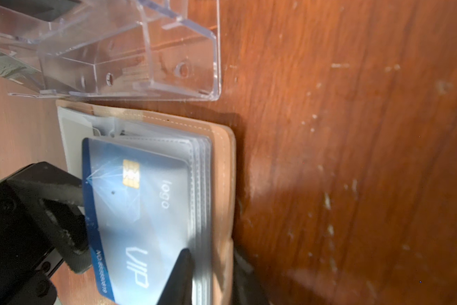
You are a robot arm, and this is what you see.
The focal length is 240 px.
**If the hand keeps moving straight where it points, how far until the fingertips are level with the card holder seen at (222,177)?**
0.4 inches

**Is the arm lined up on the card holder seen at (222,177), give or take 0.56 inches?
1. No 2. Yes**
1. No

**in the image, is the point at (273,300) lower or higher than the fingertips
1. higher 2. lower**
2. lower

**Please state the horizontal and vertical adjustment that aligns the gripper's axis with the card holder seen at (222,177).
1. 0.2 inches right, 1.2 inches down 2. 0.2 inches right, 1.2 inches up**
2. 0.2 inches right, 1.2 inches up

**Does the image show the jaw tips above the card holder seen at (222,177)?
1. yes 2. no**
2. no

